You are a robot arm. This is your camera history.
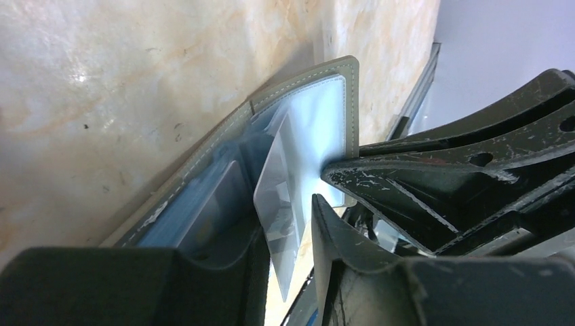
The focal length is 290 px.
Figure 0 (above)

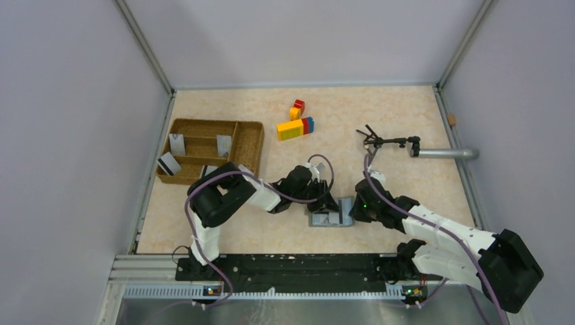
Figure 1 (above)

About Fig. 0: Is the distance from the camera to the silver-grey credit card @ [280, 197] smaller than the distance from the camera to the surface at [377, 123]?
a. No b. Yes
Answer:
b
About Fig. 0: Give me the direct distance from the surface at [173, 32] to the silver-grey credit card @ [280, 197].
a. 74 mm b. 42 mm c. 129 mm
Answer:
a
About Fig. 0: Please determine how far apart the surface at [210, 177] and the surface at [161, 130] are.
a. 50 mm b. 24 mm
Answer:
b
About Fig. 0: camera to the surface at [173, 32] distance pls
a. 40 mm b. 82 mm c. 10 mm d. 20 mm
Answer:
b
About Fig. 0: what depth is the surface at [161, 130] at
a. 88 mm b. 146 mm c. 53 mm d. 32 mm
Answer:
a
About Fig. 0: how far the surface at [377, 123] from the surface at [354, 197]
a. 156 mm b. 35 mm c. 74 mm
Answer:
a
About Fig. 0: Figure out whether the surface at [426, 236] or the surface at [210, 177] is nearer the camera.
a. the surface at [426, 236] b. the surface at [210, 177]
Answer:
b
